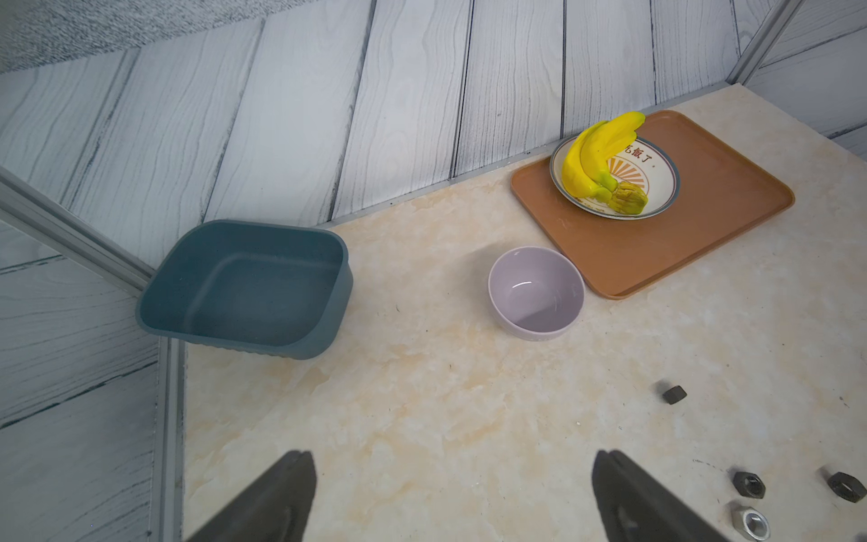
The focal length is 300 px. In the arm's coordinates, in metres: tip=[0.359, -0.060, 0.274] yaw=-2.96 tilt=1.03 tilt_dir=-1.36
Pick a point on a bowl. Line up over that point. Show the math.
Bowl: at (533, 290)
Spot straight below the gripper: (455, 482)
Error right in the image ≈ 0.107 m
Error up in the image ≈ 0.201 m
Image right, in the arm's axes = (cos(yaw), sin(yaw)) = (cos(-2.96), sin(-2.96)) = (-0.984, -0.181)
Image up, in the arm's axes = (-sin(yaw), cos(yaw)) = (0.181, -0.984)
Move = error right × image right + error up × image up = 0.107 × (-0.984, -0.181) + 0.201 × (0.181, -0.984) = (-0.069, -0.217) m
Goal = tip + move = (0.359, -0.060) + (-0.069, -0.217) = (0.290, -0.277) m
Length of the move = √((-0.069)² + (-0.217)²) = 0.228 m
Lined up before moving (within 0.02 m)? 0.228 ≥ 0.02, so no
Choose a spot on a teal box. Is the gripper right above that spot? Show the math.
Teal box: at (328, 324)
Spot straight below the gripper: (455, 482)
Error right in the image ≈ -0.151 m
Error up in the image ≈ 0.154 m
Image right, in the arm's axes = (cos(yaw), sin(yaw)) = (cos(-2.96), sin(-2.96)) = (-0.984, -0.181)
Image up, in the arm's axes = (-sin(yaw), cos(yaw)) = (0.181, -0.984)
Move = error right × image right + error up × image up = -0.151 × (-0.984, -0.181) + 0.154 × (0.181, -0.984) = (0.176, -0.124) m
Goal = tip + move = (0.359, -0.060) + (0.176, -0.124) = (0.535, -0.184) m
Length of the move = √(0.176² + (-0.124)²) = 0.215 m
Lined up (within 0.02 m)? 0.215 ≥ 0.02, so no
